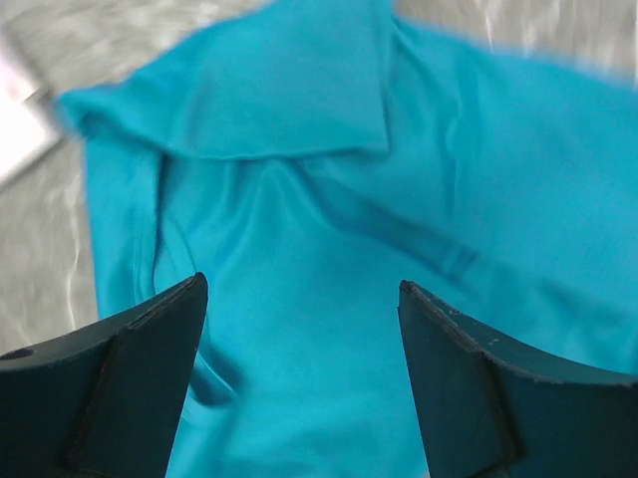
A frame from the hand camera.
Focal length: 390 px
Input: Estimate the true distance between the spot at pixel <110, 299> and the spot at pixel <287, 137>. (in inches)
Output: It comes to 6.5 inches.
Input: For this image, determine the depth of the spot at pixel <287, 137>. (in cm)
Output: 25.1 centimeters or so.
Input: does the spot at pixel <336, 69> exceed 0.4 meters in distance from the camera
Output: no
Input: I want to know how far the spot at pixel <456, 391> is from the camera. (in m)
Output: Around 0.089 meters.
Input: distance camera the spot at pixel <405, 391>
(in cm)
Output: It's roughly 28.1 centimeters from the lens.
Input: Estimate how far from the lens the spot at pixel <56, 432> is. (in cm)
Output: It's roughly 6.6 centimeters from the lens.
